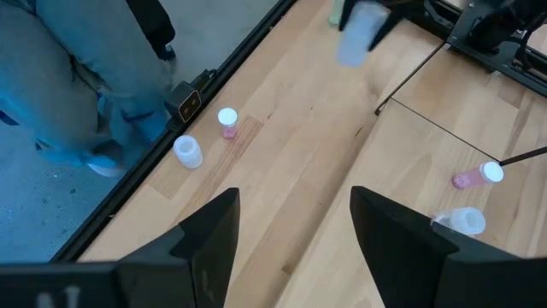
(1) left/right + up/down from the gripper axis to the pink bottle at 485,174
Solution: right 0.263 meters, then down 0.095 meters
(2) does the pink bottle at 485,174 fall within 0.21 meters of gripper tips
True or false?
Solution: false
